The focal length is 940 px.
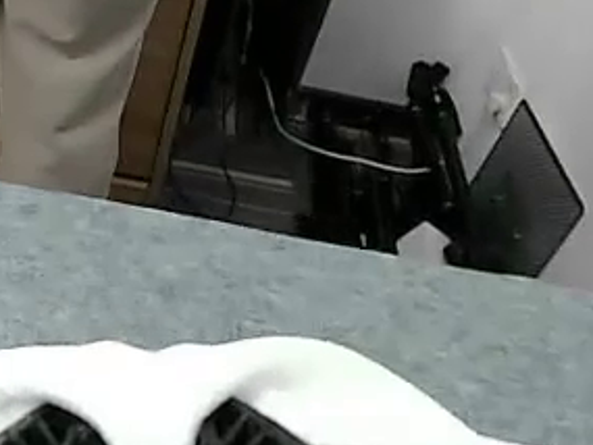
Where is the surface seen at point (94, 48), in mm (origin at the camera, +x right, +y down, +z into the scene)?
(-197, -170, 912)

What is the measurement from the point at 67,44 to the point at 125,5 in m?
0.070

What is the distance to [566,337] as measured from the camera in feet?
2.097

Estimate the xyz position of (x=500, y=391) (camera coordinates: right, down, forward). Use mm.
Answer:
(122, 102, 589)

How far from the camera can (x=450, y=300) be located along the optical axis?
0.646m

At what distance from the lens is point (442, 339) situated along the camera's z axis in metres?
0.615

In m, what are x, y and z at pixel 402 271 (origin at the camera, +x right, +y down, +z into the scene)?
(0.072, 0.034, 0.662)

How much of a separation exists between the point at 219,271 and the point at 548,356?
21.5 centimetres

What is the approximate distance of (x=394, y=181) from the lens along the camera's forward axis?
162.4 cm

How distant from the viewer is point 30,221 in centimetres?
63.8

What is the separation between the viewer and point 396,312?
2.058ft

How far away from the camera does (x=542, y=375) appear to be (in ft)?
1.994

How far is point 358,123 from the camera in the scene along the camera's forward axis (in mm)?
1702

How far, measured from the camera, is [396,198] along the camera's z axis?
162.0cm
